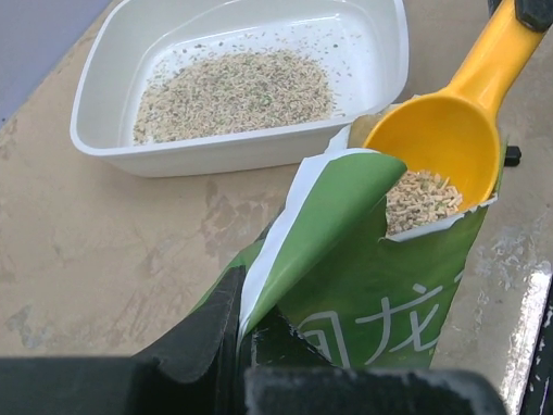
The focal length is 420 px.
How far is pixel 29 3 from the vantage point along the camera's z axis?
0.63 m

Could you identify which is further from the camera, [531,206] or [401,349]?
[531,206]

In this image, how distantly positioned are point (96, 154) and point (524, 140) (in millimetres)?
421

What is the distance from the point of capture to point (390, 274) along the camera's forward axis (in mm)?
167

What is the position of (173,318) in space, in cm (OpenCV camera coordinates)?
(-9.8, 10.6, 40.0)

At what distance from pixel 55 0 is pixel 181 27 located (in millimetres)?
241

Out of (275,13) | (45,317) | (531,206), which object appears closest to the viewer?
(531,206)

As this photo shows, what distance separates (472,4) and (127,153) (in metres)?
0.44

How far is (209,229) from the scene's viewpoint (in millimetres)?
441

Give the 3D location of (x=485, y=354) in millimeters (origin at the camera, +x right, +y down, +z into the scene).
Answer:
(163, 115, 329)

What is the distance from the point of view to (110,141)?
0.50m

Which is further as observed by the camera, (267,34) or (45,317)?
(267,34)

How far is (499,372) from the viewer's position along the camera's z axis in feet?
1.05

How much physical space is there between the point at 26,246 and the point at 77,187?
0.09 meters

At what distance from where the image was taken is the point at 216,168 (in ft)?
1.49

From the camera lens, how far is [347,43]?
52.5cm

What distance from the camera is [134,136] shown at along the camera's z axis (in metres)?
0.53

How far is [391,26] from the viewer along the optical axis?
44.6 centimetres

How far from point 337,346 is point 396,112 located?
0.10 metres

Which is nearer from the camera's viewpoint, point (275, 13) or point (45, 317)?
point (45, 317)

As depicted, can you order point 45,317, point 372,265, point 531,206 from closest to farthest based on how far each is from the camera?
point 372,265 < point 531,206 < point 45,317

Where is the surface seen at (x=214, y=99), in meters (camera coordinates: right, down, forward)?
(-0.076, -0.132, 0.519)

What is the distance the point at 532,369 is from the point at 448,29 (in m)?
0.38
